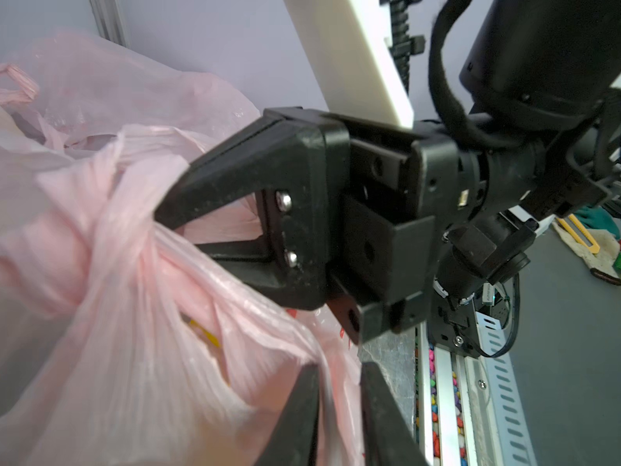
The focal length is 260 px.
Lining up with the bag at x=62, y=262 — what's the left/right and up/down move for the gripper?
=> 7.2 centimeters to the left / 5.0 centimeters up.
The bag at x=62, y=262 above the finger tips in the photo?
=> Yes.
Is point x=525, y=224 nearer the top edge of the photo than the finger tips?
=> Yes.
